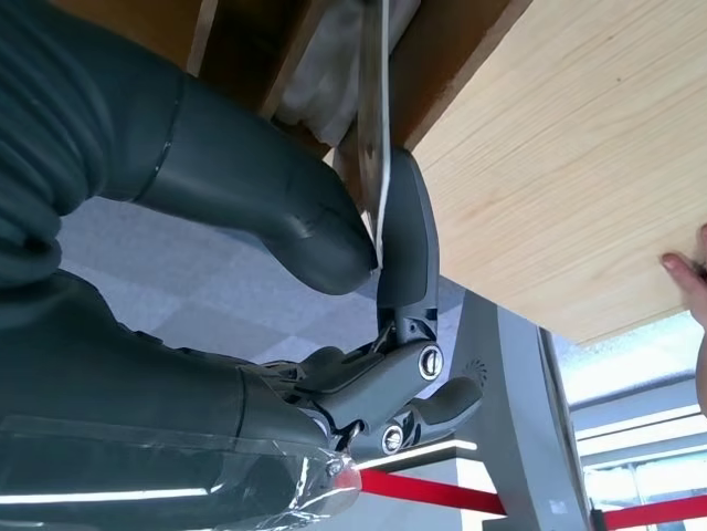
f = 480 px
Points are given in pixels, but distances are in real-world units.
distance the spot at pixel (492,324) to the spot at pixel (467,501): 46.1 cm
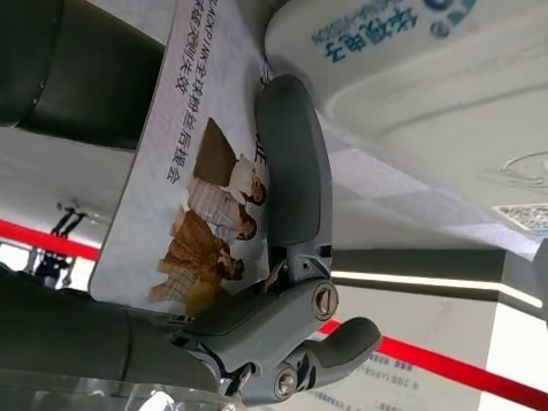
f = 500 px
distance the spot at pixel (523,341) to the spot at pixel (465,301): 40.4 cm
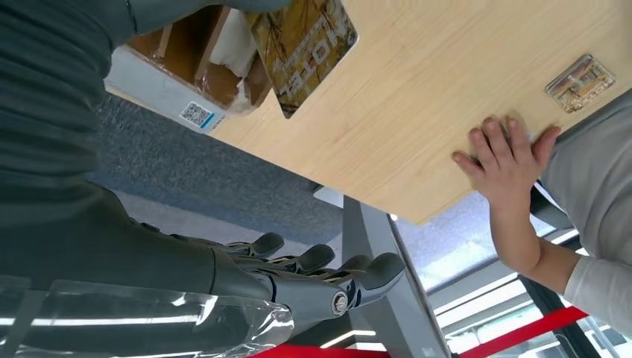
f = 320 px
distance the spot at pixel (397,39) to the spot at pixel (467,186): 32.1 cm
